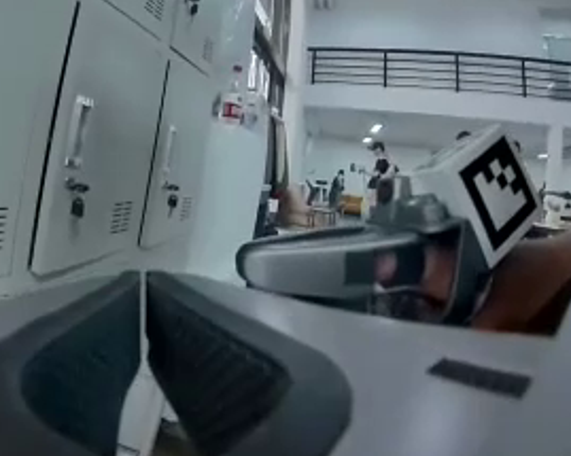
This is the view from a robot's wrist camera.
Question: Depth estimate for point (334, 124), please. (in cm) Roughly is fine. Say it as you would aloud.
Answer: five hundred fifty-five centimetres

Question: Distance of point (20, 1) from the lens (cm)? Roughly is fine. Say it as you would aloud.
Answer: twenty-two centimetres

Question: Point (126, 20) vs point (20, 149): is the first one farther from the camera? Answer yes or no.
Answer: yes

Question: Point (402, 211) or point (240, 166): which one is farther away from the camera?
Answer: point (240, 166)

